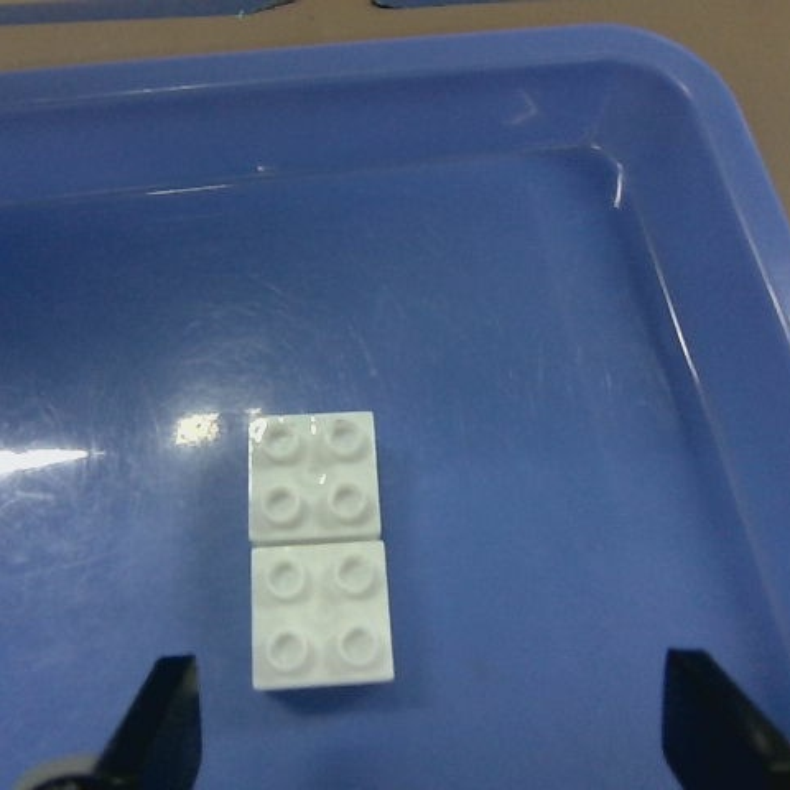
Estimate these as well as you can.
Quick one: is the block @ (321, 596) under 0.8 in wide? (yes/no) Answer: no
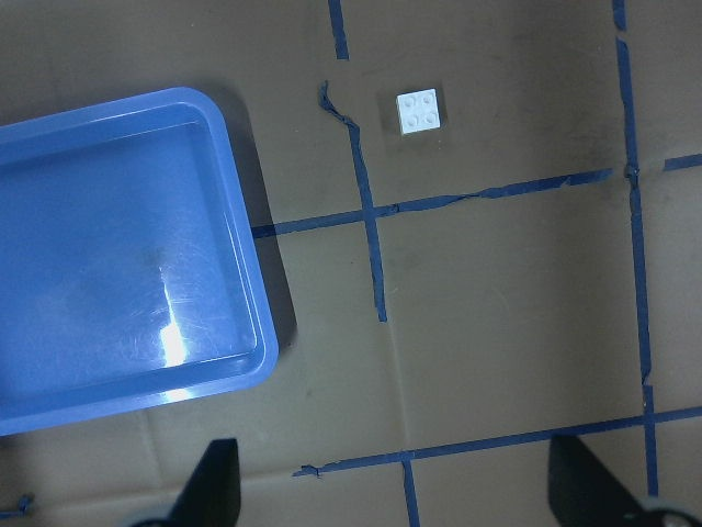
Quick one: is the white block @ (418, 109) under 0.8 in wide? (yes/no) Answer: no
